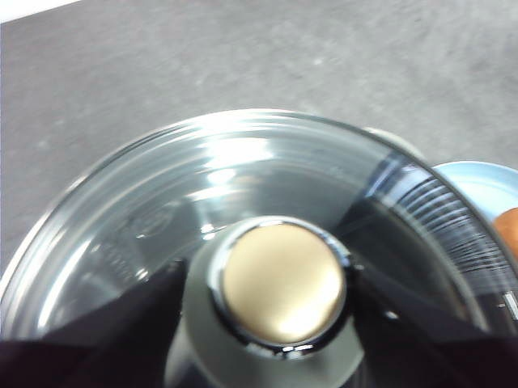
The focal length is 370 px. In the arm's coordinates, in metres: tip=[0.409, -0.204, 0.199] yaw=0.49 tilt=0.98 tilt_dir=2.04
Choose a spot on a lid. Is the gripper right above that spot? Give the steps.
Lid: at (151, 214)
Going straight down, the gripper lands at: (264, 268)
Gap right in the picture ≈ -0.062 m
Gap up in the picture ≈ 0.057 m
Picture right, in the arm's axes = (cos(yaw), sin(yaw)) = (cos(0.49), sin(0.49)) = (0.882, 0.471)
Picture up, in the arm's axes = (-sin(yaw), cos(yaw)) = (-0.471, 0.882)
Move = gap right × picture right + gap up × picture up = -0.062 × (0.882, 0.471) + 0.057 × (-0.471, 0.882) = (-0.082, 0.021) m
Goal = tip + move = (0.409, -0.204) + (-0.082, 0.021) = (0.327, -0.183) m
Length of the move = √((-0.082)² + 0.021²) = 0.085 m
Lined up (within 0.02 m)? 0.085 ≥ 0.02, so no
